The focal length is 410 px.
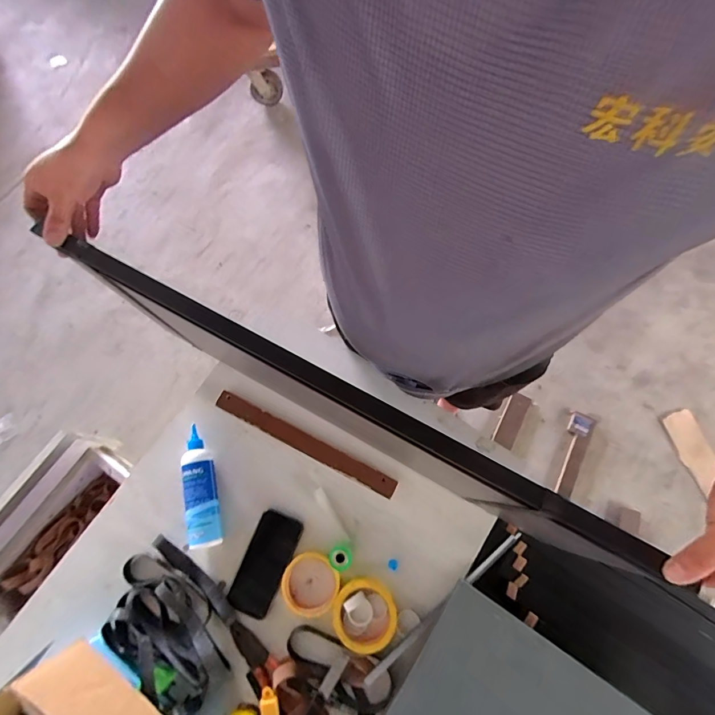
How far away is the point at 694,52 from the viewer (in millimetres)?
159

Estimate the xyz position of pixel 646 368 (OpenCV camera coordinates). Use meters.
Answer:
(1.077, 0.039, 1.520)

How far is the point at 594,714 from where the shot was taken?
62.5 cm

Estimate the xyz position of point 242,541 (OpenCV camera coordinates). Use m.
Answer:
(-0.193, 0.311, 0.687)

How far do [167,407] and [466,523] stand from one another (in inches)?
46.74

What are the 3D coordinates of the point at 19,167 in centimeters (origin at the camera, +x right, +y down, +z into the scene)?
(-172.1, -96.6, 208.0)

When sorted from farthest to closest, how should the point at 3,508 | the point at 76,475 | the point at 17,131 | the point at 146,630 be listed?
the point at 17,131 → the point at 76,475 → the point at 3,508 → the point at 146,630

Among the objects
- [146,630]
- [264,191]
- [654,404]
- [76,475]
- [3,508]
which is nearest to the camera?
[146,630]

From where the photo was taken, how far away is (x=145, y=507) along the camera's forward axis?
27.59 inches

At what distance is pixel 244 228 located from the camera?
1777 mm

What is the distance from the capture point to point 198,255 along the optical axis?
5.641ft

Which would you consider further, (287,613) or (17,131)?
(17,131)

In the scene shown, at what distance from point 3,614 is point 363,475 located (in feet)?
2.627

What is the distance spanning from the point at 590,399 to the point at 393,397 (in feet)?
3.444

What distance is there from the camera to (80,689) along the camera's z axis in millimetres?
517

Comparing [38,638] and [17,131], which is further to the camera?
[17,131]

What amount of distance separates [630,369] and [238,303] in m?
1.522

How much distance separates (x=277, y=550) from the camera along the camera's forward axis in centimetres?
68.4

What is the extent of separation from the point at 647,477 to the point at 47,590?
165.6 cm

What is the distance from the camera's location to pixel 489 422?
4.774 ft

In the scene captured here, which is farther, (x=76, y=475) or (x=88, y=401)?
(x=88, y=401)

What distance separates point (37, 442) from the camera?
1.395 m

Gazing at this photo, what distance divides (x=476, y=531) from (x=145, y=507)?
56.8 cm
